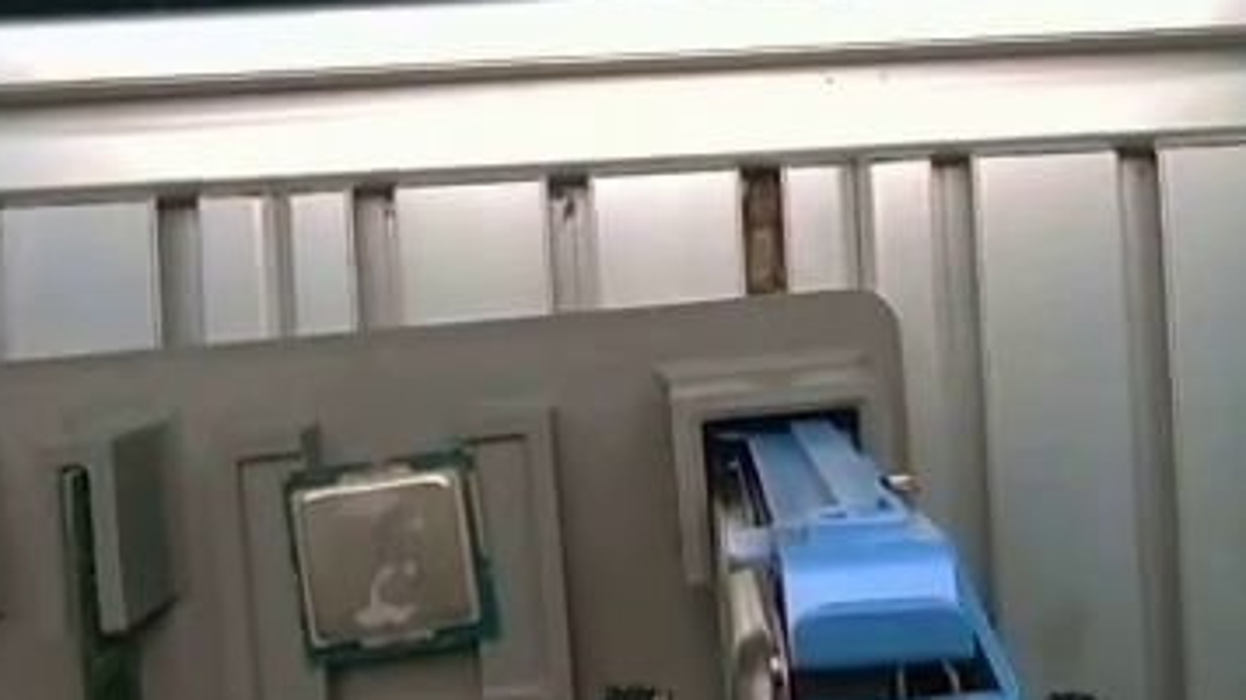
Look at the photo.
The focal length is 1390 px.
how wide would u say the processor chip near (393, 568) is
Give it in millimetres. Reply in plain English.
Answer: The width across the processor chip near (393, 568) works out to 34 millimetres.
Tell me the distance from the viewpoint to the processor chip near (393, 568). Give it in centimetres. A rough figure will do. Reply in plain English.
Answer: The processor chip near (393, 568) lies at roughly 26 centimetres from the camera.
